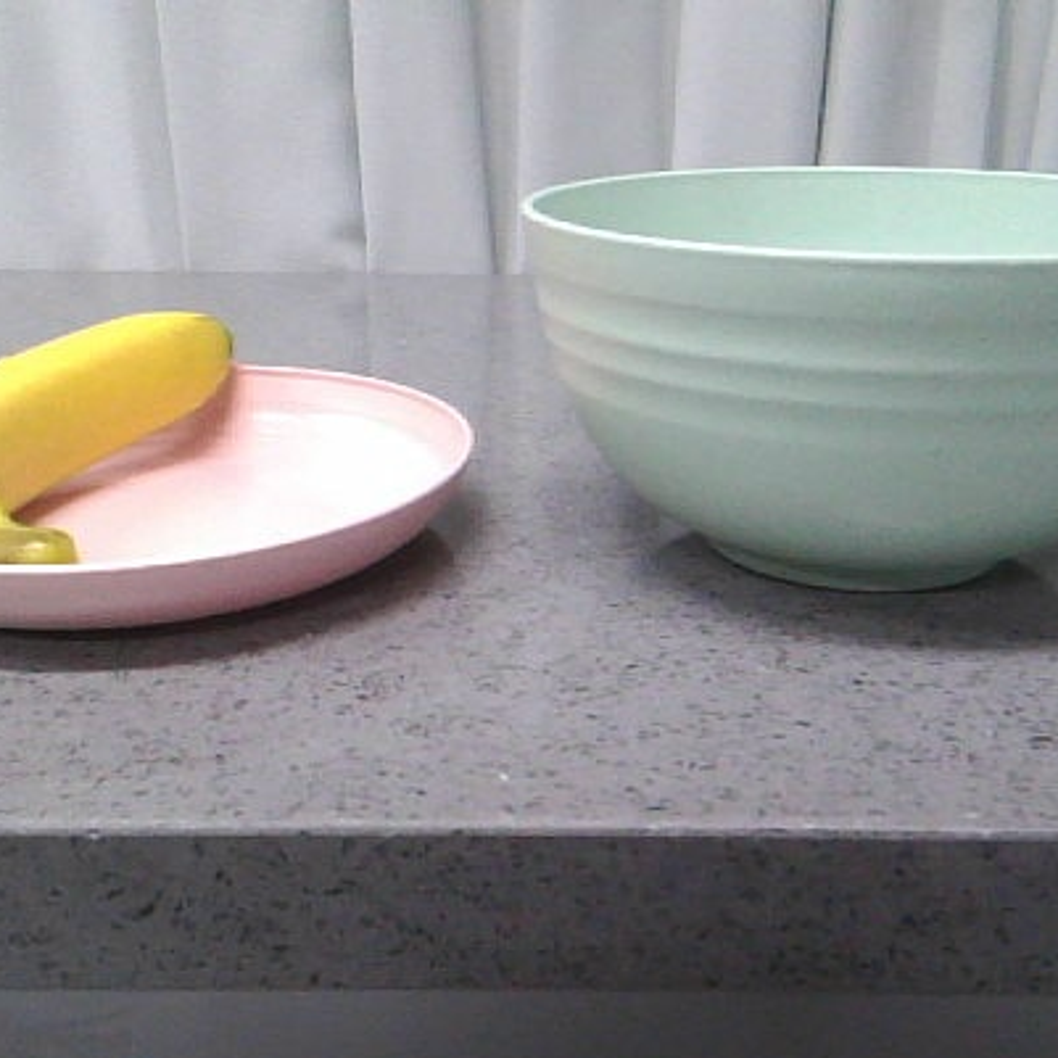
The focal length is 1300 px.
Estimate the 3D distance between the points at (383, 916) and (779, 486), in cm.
13.5
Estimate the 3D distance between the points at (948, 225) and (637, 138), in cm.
42.6
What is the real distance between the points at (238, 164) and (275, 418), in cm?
41.2
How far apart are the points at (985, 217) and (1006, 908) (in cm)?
26.6
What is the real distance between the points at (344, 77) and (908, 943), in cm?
70.1
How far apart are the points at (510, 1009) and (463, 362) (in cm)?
62.2
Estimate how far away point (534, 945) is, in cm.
26.1
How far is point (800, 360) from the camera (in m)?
0.283
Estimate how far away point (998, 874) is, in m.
0.254
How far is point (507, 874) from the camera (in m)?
0.255
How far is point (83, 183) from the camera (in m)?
0.836
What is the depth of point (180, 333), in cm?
43.7
